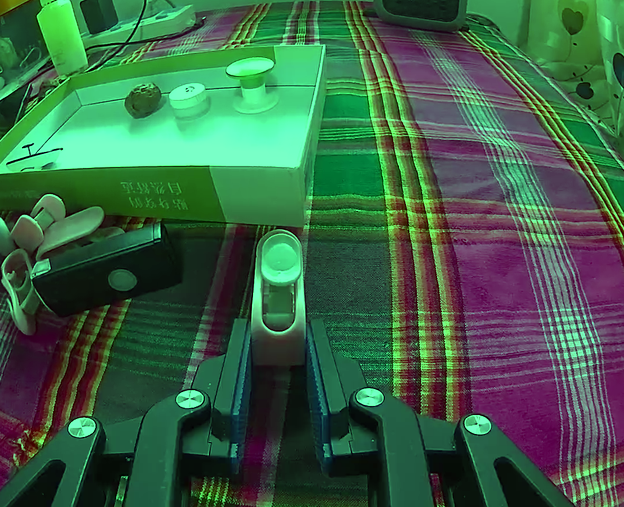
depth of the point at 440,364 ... 12.2 cm
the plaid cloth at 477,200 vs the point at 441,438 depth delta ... 10.1 cm
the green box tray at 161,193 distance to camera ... 15.3 cm
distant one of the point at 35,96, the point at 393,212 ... the point at 35,96
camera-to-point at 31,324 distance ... 12.9 cm
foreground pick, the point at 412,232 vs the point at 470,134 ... the point at 412,232
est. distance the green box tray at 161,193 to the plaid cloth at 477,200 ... 15.9 cm
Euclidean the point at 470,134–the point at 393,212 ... 9.7 cm
